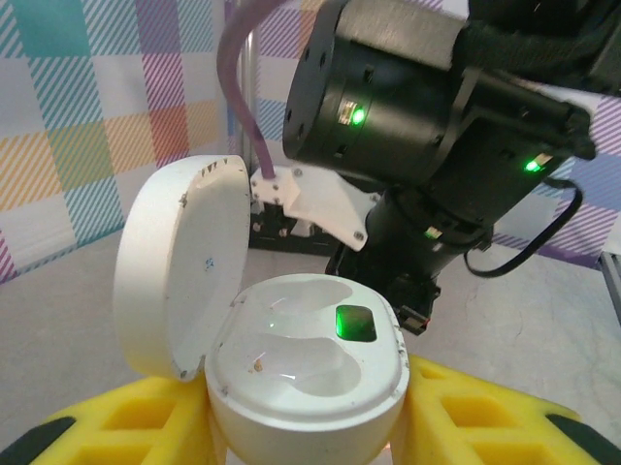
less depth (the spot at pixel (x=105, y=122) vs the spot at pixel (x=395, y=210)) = spot at pixel (x=395, y=210)
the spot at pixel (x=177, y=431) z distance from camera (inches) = 2.2
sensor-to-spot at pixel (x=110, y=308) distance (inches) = 17.6
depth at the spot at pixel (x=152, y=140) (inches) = 26.1
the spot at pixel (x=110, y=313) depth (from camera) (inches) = 17.3
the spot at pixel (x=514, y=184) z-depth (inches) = 6.5
